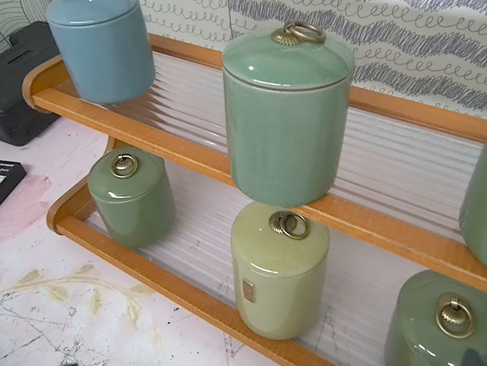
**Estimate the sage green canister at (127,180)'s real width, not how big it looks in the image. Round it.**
About 0.07 metres.

